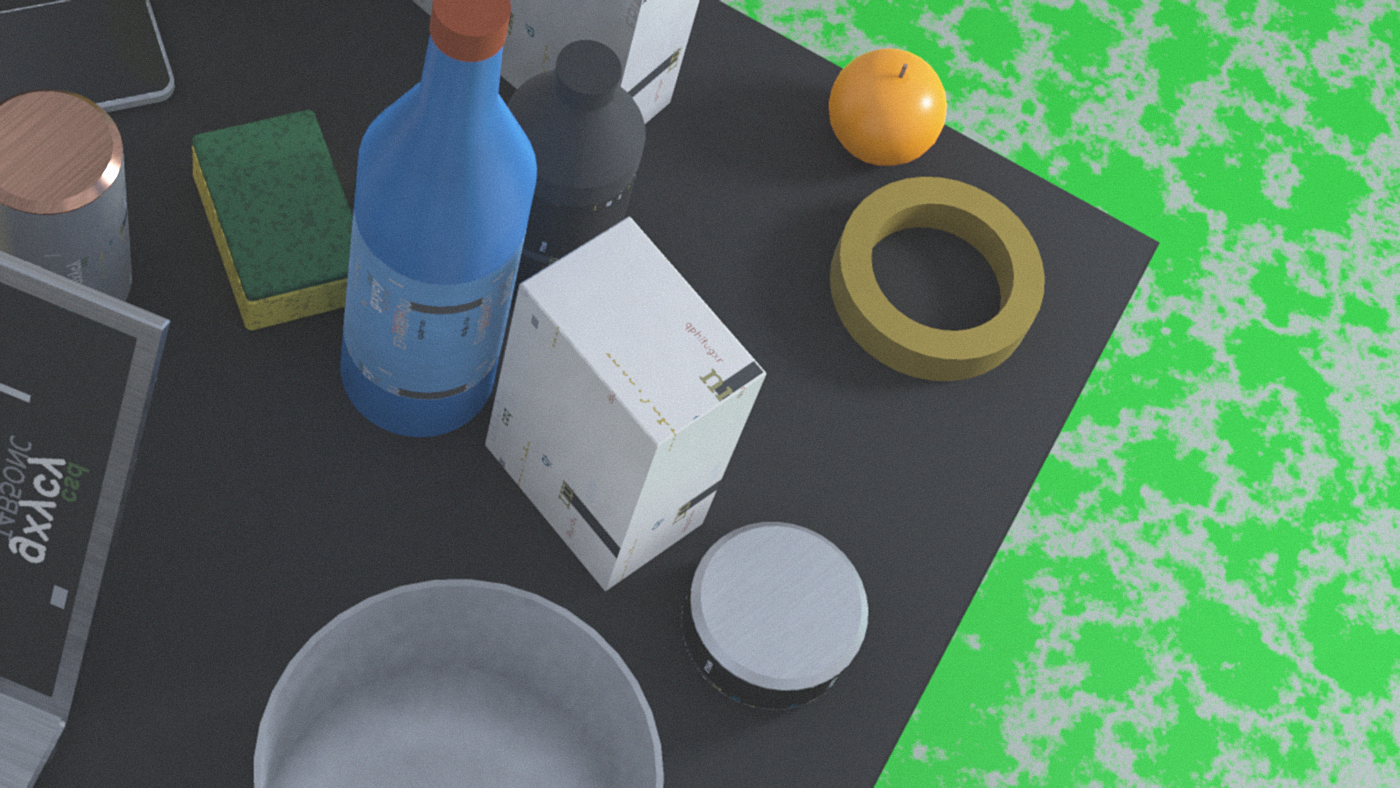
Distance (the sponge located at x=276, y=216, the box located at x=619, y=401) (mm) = 248
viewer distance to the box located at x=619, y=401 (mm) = 1005
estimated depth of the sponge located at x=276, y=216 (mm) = 1160
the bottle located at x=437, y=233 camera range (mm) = 993
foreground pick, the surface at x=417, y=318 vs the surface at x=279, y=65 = surface at x=417, y=318
